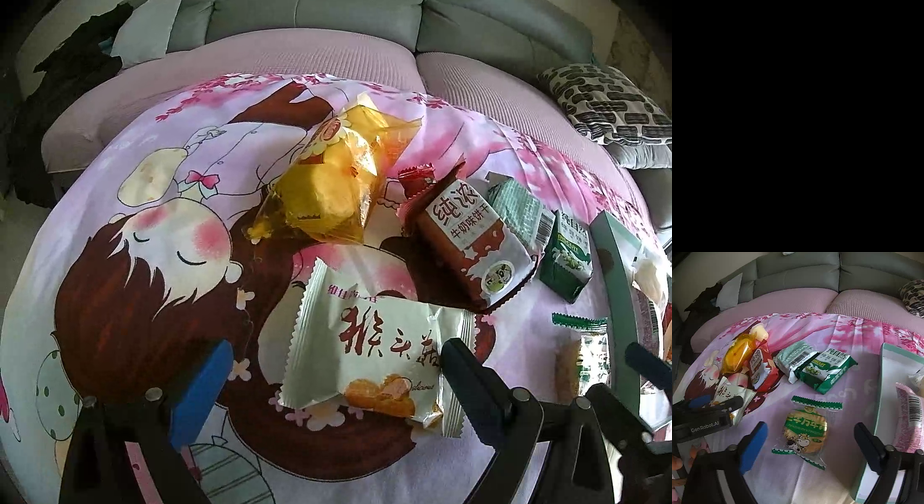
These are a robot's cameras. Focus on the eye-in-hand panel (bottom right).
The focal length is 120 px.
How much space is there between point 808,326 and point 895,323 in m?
0.28

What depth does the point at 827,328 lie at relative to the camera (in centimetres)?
26.1

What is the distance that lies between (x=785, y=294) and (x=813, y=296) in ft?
0.66

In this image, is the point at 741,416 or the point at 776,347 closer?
the point at 741,416

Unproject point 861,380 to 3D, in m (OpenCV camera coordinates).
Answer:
(0.094, 0.003, 0.162)

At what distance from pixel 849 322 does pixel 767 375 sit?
252 millimetres

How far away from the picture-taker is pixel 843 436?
0.12m

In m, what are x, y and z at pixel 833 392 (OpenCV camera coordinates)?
(0.049, 0.019, 0.160)

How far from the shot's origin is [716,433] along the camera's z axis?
0.15 meters

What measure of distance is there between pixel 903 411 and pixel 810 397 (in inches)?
4.81

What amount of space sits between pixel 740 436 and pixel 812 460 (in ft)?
0.35

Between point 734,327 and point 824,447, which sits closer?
point 824,447

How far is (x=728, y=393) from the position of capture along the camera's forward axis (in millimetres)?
176

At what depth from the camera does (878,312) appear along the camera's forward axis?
1.019 ft

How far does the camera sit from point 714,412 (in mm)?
108

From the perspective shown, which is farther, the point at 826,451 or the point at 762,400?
the point at 762,400

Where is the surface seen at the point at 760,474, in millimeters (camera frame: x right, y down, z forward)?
(-51, 117, 109)

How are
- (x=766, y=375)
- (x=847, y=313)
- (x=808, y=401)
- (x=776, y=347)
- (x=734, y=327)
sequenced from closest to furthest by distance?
(x=808, y=401) < (x=766, y=375) < (x=776, y=347) < (x=847, y=313) < (x=734, y=327)

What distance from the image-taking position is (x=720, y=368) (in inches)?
10.03

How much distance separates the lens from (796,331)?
0.904 feet

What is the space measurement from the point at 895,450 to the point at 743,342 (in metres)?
0.28

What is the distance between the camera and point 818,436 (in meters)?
0.11

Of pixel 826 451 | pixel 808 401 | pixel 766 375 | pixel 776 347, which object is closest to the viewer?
pixel 826 451
